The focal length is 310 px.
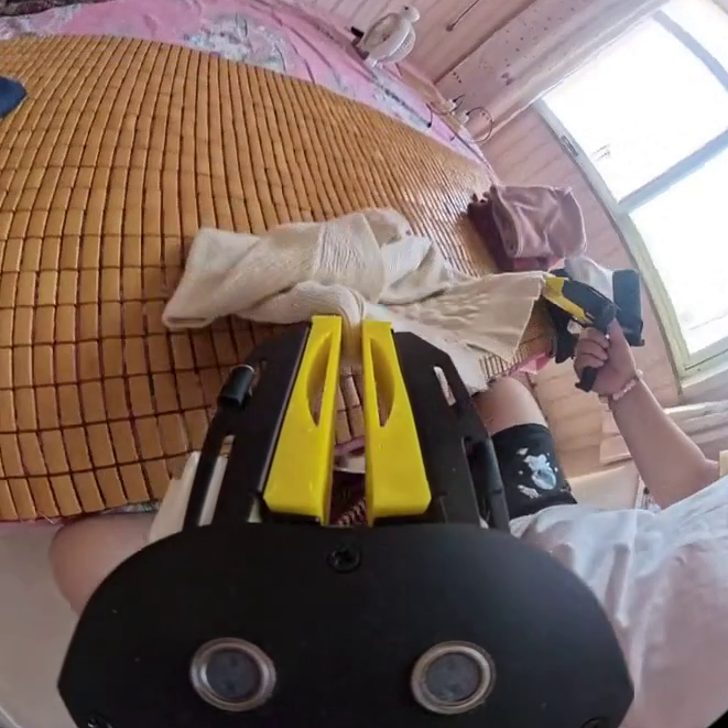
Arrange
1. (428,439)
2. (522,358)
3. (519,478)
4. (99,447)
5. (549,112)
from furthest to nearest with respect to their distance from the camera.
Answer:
(549,112) > (522,358) > (519,478) > (99,447) > (428,439)

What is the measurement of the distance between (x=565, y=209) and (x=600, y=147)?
1271 millimetres

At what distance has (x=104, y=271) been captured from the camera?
25.8 centimetres

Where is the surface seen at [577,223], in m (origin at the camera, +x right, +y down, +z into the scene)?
(0.711, -0.432, 0.807)

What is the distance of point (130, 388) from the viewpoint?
258mm

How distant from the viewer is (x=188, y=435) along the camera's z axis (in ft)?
0.931

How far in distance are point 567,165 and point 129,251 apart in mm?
2179

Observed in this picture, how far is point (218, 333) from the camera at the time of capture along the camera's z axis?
1.076ft

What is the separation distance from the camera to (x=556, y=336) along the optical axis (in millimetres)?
904

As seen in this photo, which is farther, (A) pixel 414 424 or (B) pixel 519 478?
(B) pixel 519 478

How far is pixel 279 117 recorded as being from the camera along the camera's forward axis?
494mm

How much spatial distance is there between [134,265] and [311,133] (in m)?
0.485

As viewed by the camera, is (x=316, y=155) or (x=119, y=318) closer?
(x=119, y=318)

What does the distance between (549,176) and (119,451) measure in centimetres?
224.8

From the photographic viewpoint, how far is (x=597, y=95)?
3.802 feet

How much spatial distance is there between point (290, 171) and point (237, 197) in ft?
0.466

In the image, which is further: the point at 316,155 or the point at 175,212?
the point at 316,155

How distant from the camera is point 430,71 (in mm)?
1567

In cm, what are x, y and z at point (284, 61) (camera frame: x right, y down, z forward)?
(-22.2, -83.6, 57.8)

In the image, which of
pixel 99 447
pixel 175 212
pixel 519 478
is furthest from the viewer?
pixel 519 478

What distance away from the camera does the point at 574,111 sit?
1.311 m

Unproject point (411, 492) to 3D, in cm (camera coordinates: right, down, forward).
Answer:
(1.1, 2.9, 6.8)

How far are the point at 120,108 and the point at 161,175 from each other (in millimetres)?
176
